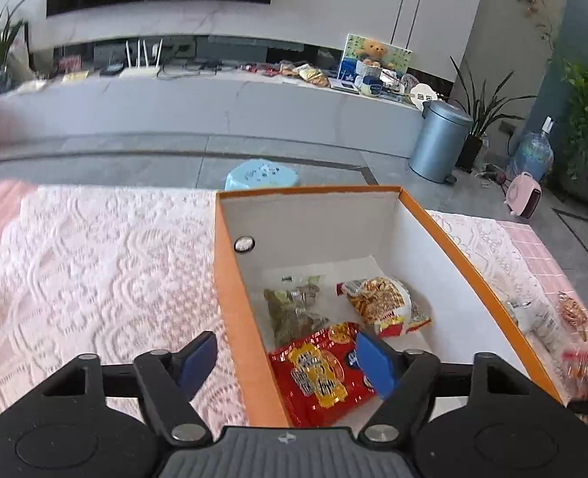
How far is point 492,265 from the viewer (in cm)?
49.5

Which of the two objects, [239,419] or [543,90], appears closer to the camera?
[239,419]

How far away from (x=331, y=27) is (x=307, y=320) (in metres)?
1.749

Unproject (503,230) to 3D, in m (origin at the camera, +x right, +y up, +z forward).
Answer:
(0.446, 0.026, 0.599)

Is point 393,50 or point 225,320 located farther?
point 393,50

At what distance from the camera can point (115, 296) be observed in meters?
0.322

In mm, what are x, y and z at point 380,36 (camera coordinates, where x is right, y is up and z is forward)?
(497, 1160, 1573)

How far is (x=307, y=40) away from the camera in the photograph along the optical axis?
5.162 ft

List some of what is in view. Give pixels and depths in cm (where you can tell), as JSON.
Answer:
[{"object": "lace cloth", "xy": [109, 264]}, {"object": "greenish clear packet", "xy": [296, 311]}, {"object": "orange box", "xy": [237, 300]}, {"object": "red-and-yellow bag", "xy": [384, 306], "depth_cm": 31.9}, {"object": "red snack bag", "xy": [320, 377], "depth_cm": 26.8}]

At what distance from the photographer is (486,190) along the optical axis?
5.861 feet

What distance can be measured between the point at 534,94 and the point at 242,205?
2643 mm

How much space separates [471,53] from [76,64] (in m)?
2.406

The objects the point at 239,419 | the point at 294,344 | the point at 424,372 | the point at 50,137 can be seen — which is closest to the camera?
the point at 424,372

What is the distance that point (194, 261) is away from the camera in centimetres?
38.4

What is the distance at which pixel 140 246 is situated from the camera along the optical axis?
387 mm

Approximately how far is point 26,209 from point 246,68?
1.514 meters

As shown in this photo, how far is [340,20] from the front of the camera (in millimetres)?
1501

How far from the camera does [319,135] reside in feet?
5.565
